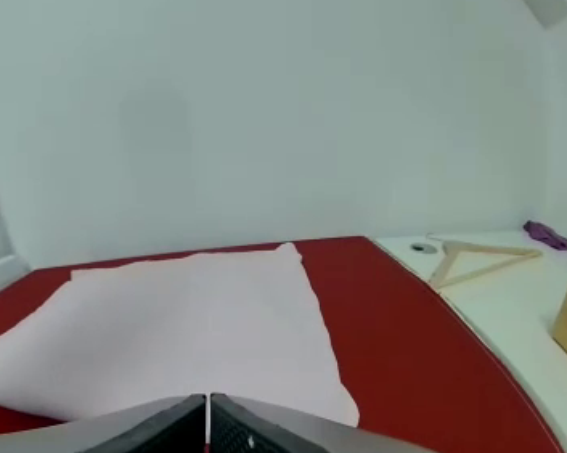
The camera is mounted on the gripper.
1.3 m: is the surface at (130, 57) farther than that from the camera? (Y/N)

N.

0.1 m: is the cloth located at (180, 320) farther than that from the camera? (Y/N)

Y.

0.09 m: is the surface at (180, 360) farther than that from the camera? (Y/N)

Y.

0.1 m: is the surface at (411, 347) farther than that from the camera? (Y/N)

Y.

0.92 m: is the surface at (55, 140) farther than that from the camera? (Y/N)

N.

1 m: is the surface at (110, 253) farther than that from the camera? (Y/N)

N.

